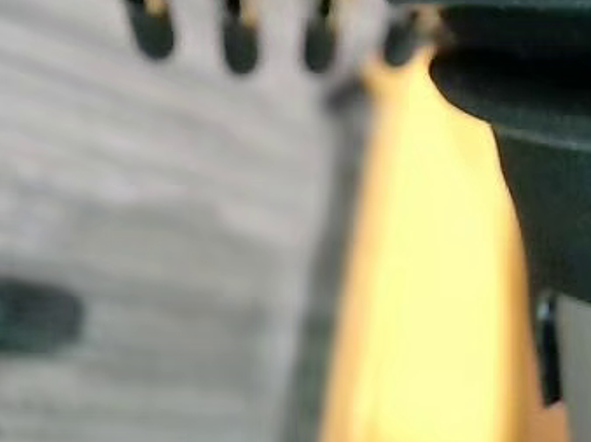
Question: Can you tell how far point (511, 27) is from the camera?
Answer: 6.4cm.

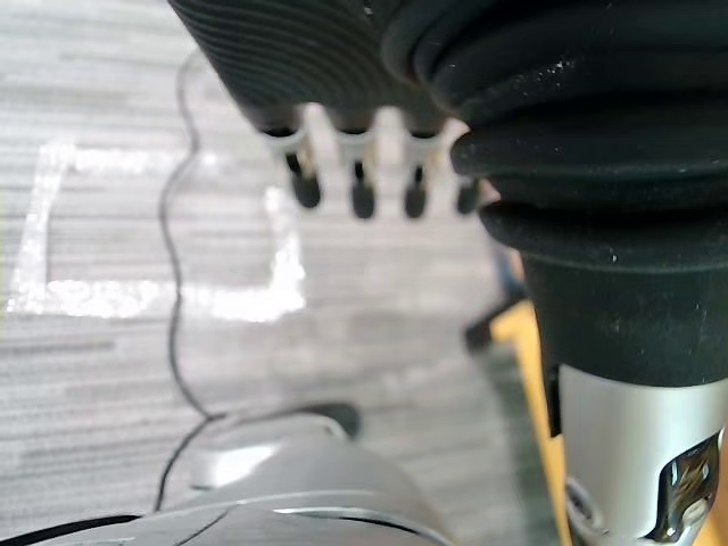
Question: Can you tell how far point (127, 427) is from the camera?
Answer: 43.9cm.

